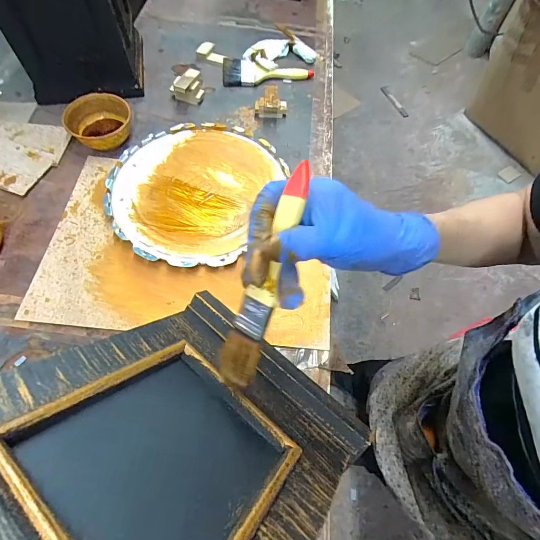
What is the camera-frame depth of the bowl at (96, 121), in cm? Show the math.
Edges: (62, 121), (131, 121)
True size across the view ≈ 12.9 cm
Size in pixels = 131 − 62 = 69 px
Focal length ≈ 330 px
Depth = focal length × true size ÷ size in pixels = 330 × 12.9 ÷ 69 = 61.7 cm
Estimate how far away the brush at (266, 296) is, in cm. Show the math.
Edges: (302, 160), (230, 386)
True size across the view ≈ 15.8 cm
Size in pixels = √((302 − 230)² + (386 − 160)²) = 237 px
Depth = focal length × true size ÷ size in pixels = 330 × 15.8 ÷ 237 = 22.0 cm
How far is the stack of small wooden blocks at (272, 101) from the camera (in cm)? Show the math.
Edges: (270, 85), (270, 118)
True size across the view ≈ 6.8 cm
Size in pixels = 118 − 85 = 33 px
Depth = focal length × true size ÷ size in pixels = 330 × 6.8 ÷ 33 = 68.0 cm
